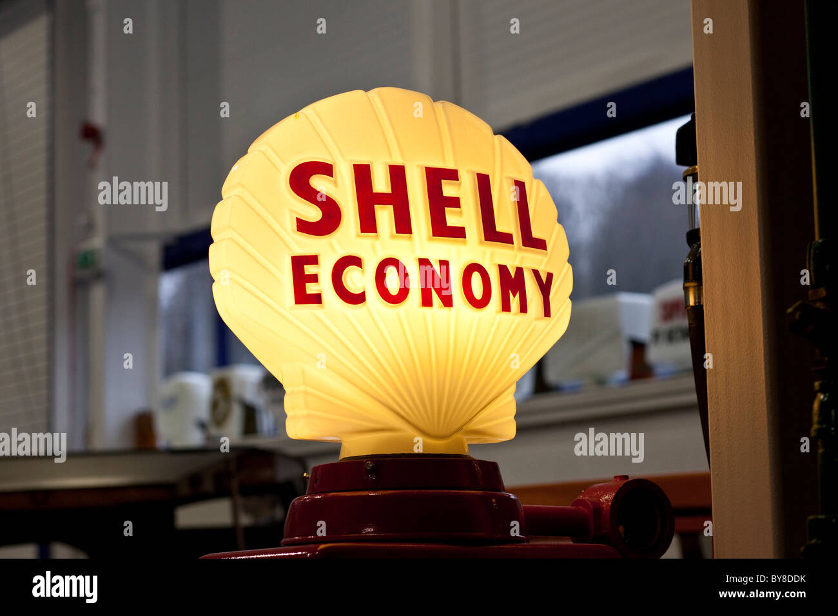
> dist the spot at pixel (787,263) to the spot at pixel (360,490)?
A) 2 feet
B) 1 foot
A
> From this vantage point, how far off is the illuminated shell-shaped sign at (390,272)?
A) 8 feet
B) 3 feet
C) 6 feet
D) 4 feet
C
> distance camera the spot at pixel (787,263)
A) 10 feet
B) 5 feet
B
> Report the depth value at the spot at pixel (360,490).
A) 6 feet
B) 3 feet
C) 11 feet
A
